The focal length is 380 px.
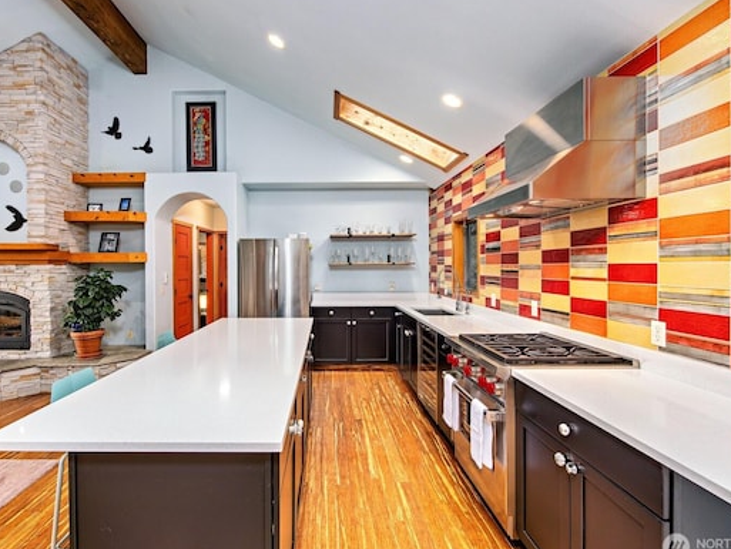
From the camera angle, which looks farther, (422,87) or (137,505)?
(422,87)

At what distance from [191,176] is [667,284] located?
4778 millimetres

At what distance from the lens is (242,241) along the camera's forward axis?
473cm

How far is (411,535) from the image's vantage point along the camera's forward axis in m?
2.06

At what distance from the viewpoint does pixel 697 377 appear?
5.41 ft

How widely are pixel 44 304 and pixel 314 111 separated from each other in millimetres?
3906

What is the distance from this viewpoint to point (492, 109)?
2.90 meters

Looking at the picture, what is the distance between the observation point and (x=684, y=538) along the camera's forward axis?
1083mm

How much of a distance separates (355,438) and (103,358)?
3243mm

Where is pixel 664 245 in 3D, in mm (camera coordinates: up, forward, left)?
(131, 1815, -1328)

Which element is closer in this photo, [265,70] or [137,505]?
[137,505]

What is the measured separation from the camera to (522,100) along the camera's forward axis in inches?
104

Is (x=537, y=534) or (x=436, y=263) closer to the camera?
(x=537, y=534)

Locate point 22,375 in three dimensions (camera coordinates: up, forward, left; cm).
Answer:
(-111, 396, 378)

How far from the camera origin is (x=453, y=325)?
10.4 feet

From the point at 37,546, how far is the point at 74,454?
1379 millimetres

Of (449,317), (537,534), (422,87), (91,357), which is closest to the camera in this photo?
(537,534)

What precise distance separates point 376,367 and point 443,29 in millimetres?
3751

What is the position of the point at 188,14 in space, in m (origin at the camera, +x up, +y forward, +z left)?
(2.54, 3.54, 1.73)

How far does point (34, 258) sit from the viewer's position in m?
4.18

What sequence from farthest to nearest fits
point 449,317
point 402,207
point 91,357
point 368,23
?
point 402,207 > point 91,357 > point 449,317 > point 368,23

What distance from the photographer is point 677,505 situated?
110cm

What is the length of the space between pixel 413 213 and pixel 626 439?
4.60m
